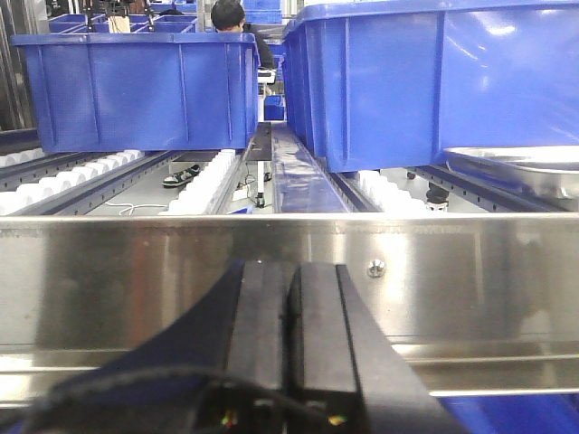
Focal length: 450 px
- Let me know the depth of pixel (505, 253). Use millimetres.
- 218 millimetres
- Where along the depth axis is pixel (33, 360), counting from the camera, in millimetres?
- 222 millimetres
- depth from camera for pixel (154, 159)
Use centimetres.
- 70.5 centimetres
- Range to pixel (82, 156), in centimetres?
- 70.1 centimetres
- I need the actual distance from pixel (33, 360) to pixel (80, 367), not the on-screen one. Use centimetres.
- 2.3 centimetres
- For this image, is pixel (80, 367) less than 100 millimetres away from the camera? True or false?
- false
